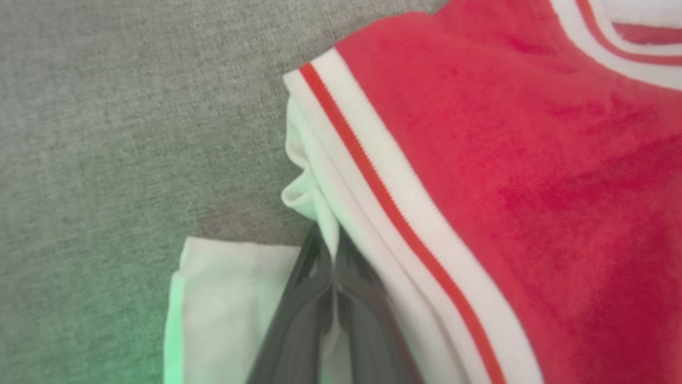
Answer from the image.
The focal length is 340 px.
Camera distance of the spot at pixel (x=78, y=108) (metres)? Just the number.
0.107
Range to the spot at pixel (x=141, y=272) (metres)? Just the number.
0.105
how far between the spot at pixel (x=35, y=189) and the spot at pixel (x=27, y=256)
Answer in metres. Just the number.
0.021
The spot at pixel (x=259, y=157) is how far from the camera (metres)? Just the number.
0.112
So how far away from us is the spot at pixel (x=197, y=48) in this picture (metres)? Just the number.
0.112
Say how far the spot at pixel (x=78, y=108) is from the spot at pixel (x=197, y=48). Answer in metres. Just the number.
0.042
depth of the spot at pixel (x=248, y=214)
Answer in metres. Just the number.
0.110
depth of the spot at pixel (x=27, y=256)
Answer in metres. Just the number.
0.102
